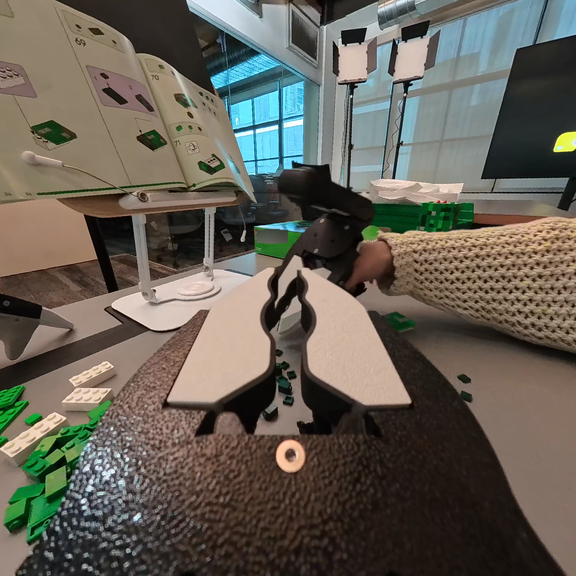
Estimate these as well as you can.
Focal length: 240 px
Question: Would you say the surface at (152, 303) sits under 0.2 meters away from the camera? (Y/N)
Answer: N.

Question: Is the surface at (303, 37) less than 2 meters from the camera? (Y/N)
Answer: N.

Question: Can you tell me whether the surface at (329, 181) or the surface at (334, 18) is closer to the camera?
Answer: The surface at (329, 181).

